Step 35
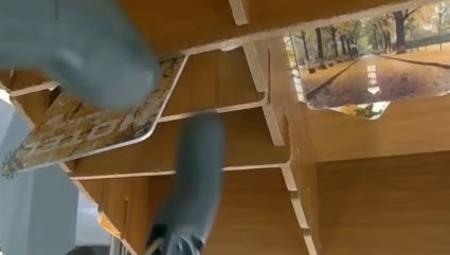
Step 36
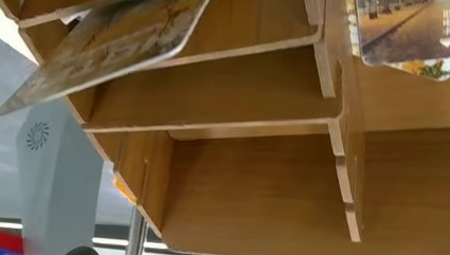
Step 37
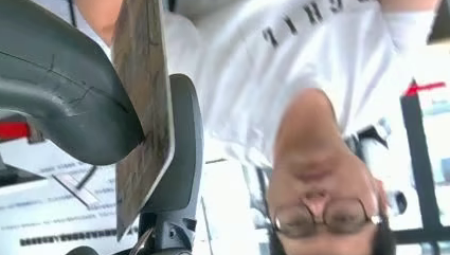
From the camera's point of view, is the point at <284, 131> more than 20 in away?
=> yes
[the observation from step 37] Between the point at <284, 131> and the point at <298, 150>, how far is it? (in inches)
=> 2.2 in
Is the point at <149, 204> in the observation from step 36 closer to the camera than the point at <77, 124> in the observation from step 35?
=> no
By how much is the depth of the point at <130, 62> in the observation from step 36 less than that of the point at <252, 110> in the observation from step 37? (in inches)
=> 29.3 in
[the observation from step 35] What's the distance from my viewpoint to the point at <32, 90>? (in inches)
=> 6.8 in
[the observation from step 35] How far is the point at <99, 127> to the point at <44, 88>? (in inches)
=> 2.1 in
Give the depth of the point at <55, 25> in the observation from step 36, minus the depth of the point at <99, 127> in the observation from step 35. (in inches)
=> 1.4 in
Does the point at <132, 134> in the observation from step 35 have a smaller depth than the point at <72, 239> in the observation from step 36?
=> yes
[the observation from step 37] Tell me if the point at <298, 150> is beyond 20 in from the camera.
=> yes
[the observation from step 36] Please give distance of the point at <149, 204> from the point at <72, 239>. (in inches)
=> 42.3 in
